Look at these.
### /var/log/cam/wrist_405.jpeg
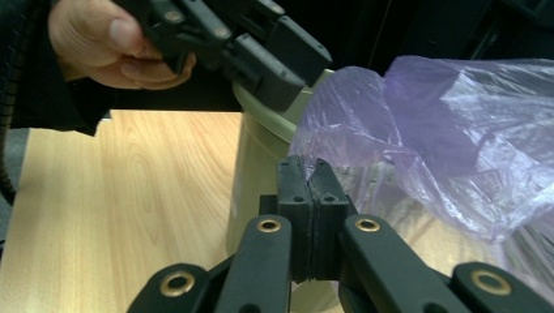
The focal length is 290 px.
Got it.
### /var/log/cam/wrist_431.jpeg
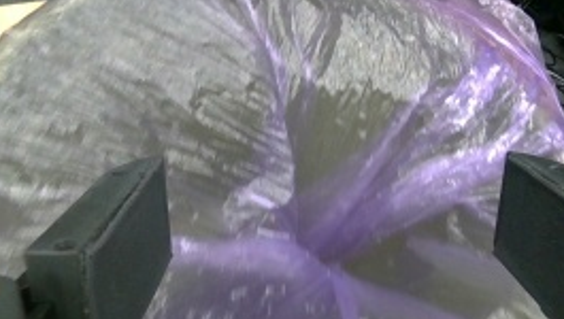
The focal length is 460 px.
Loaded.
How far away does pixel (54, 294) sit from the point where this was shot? 65 millimetres
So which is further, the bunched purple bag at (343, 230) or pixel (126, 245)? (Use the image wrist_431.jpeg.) The bunched purple bag at (343, 230)
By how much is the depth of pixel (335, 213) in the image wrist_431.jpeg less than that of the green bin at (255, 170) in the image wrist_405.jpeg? 42 millimetres
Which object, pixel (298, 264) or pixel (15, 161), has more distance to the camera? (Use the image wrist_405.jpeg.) Pixel (15, 161)
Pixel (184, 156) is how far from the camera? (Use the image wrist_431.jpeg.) 177 millimetres
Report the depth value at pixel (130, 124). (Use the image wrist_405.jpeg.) 488 millimetres
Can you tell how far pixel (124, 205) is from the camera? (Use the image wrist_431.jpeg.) 78 millimetres
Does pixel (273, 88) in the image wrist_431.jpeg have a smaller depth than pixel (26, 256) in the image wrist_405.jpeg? Yes
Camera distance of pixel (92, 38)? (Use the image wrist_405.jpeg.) 170 millimetres
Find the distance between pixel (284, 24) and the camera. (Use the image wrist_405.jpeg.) 167 millimetres
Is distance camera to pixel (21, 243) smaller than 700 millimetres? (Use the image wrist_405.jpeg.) Yes
